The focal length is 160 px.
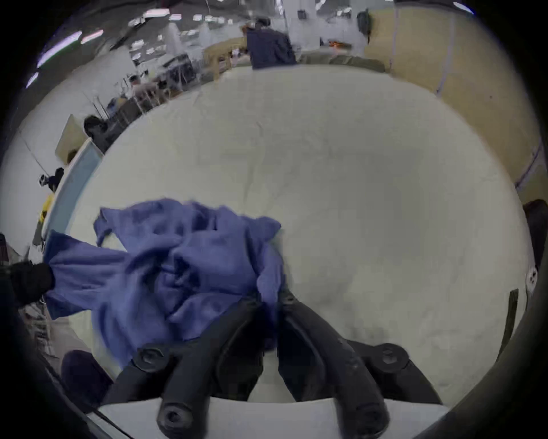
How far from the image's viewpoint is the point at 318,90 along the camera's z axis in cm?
33.6

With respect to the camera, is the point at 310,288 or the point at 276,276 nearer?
the point at 276,276

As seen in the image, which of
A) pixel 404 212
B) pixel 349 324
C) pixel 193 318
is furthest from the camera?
pixel 404 212

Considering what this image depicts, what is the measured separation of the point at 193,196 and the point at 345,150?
23.3 cm

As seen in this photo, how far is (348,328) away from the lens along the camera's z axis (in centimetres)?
11.6

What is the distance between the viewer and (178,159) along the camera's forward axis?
0.274 meters

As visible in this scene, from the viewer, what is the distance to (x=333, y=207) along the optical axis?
0.172m

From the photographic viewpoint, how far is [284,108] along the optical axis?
29.6cm

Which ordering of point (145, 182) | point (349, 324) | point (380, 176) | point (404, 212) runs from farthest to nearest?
point (145, 182)
point (380, 176)
point (404, 212)
point (349, 324)

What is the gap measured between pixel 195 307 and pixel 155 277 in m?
0.041

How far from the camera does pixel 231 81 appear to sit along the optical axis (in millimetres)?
527

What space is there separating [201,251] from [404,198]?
0.228 metres

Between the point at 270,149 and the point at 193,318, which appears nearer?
the point at 193,318

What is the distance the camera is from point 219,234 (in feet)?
0.368

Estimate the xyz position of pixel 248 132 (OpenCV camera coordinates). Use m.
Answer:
(-0.047, -0.161, 0.268)

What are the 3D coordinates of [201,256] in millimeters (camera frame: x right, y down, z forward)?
(-49, 25, 101)

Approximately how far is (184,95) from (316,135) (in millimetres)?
850

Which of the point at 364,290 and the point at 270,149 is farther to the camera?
the point at 270,149

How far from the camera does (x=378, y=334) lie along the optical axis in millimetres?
106

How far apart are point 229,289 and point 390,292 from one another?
0.147 meters

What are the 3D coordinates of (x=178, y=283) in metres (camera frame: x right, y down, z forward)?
(-0.071, 0.047, 0.101)

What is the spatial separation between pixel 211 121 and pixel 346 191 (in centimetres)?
34.8

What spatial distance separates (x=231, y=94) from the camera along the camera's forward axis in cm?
41.0
